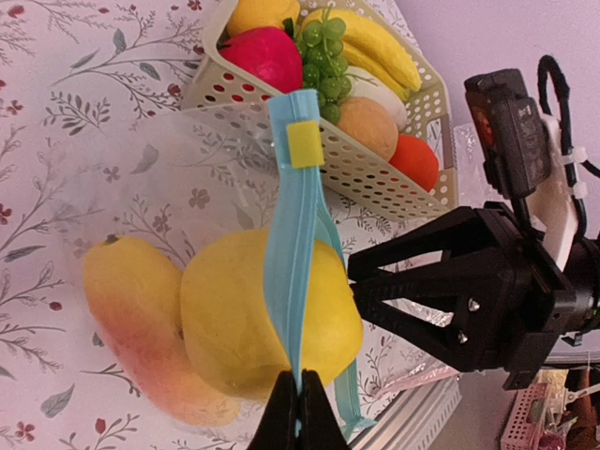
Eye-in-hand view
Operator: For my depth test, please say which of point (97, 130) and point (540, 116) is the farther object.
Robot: Point (97, 130).
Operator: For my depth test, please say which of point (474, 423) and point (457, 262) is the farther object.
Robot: Point (474, 423).
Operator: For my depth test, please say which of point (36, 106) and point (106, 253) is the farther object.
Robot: Point (36, 106).
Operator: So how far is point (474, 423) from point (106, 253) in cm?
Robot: 64.0 centimetres.
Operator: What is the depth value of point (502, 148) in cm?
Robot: 11.2 centimetres.
